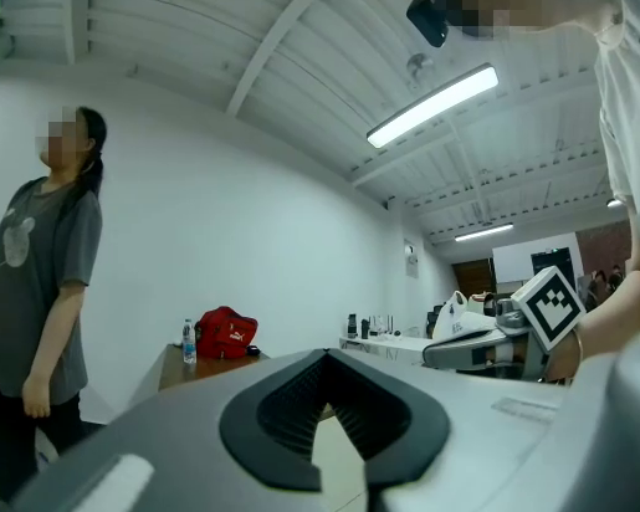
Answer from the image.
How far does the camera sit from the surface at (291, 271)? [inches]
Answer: 62.6 in
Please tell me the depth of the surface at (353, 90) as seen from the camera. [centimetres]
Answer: 134.4 cm
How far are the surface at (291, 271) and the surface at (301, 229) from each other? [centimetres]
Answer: 41.8 cm
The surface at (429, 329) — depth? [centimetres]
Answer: 289.5 cm
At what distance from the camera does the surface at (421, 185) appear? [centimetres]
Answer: 255.9 cm
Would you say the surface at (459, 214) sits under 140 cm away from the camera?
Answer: nope
